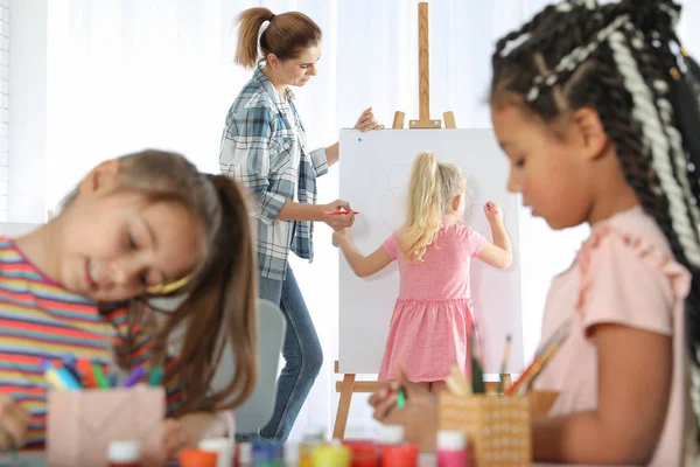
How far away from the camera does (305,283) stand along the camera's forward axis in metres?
4.20

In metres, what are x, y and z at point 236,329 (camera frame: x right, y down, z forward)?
(-0.16, 0.13, 1.17)

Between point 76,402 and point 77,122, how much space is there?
13.1 ft

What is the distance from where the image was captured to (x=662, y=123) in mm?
882

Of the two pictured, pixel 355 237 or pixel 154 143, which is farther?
pixel 154 143

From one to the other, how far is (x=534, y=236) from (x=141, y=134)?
81.0 inches

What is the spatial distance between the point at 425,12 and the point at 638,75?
249 centimetres

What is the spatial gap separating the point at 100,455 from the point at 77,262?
394mm

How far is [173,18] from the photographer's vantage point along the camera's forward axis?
14.5 ft

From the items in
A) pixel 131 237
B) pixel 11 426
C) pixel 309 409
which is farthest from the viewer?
pixel 309 409

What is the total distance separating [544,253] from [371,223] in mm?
1169

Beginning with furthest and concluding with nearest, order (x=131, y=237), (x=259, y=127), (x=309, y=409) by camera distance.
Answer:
(x=309, y=409) > (x=259, y=127) > (x=131, y=237)

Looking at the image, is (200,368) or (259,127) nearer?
(200,368)

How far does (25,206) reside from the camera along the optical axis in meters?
4.37

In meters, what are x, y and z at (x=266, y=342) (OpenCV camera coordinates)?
(-0.16, 0.21, 1.64)

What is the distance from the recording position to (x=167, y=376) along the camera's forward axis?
1.13m

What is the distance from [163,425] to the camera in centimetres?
84

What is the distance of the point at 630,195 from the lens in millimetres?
947

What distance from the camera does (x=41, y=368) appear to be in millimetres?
1070

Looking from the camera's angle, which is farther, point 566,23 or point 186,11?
point 186,11

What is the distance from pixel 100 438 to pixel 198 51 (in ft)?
12.6

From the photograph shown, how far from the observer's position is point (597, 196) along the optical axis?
97 cm

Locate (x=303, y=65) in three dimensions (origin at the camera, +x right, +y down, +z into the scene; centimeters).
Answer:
(-17, -60, 307)
